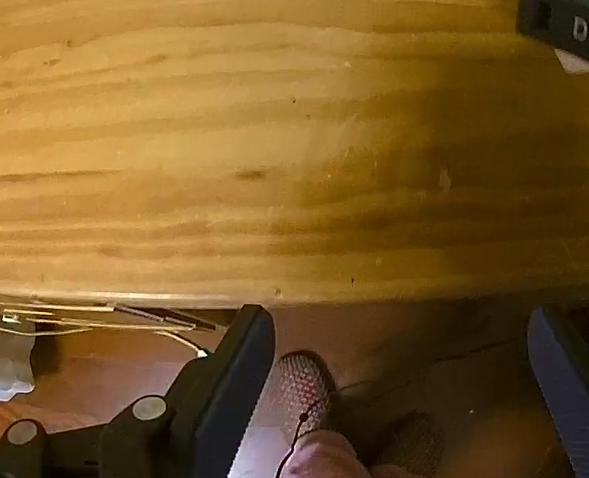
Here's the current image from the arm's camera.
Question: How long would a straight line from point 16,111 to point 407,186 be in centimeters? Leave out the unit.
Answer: 22.1

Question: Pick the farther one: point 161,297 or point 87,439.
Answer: point 161,297

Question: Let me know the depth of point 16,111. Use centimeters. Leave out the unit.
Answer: 23.0

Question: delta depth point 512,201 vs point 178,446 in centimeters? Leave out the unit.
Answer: 13.4

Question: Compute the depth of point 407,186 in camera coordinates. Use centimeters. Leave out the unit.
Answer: 21.2

